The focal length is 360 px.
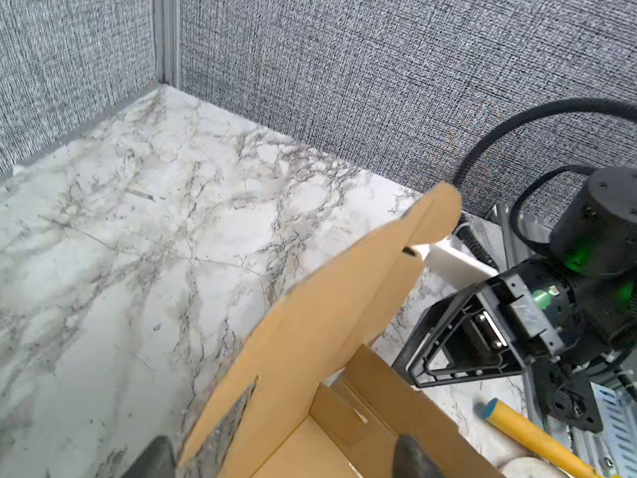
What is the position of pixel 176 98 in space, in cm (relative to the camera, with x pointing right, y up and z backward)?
(-27.9, 25.6, -67.9)

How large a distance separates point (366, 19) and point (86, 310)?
598 millimetres

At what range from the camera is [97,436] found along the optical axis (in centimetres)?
28.1

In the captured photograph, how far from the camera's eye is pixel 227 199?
52.9 cm

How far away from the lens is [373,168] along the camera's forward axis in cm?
77.5

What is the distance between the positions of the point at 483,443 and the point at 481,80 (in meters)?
0.525

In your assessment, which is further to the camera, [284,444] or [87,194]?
[87,194]

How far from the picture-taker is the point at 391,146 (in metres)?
0.738

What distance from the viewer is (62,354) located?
31.3 centimetres

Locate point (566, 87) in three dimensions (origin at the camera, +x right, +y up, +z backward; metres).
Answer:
(0.390, 0.225, -0.626)

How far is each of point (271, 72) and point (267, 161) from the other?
198 mm

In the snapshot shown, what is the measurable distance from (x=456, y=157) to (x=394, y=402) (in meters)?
0.552

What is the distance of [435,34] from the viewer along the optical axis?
2.039 ft

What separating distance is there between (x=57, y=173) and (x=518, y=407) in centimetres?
65.3

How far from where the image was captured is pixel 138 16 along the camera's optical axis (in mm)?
636

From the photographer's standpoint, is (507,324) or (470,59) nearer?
(507,324)

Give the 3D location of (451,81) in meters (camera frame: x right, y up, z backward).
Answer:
(0.223, 0.252, -0.654)

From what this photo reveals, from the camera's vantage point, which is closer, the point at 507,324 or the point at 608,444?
the point at 507,324

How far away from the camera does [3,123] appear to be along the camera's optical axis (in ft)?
1.455

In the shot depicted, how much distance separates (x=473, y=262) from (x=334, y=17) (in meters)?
0.505

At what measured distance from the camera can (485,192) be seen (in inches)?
29.58

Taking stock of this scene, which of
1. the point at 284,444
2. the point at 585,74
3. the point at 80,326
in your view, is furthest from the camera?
the point at 585,74

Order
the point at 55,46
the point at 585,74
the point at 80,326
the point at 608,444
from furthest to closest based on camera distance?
the point at 585,74, the point at 55,46, the point at 608,444, the point at 80,326
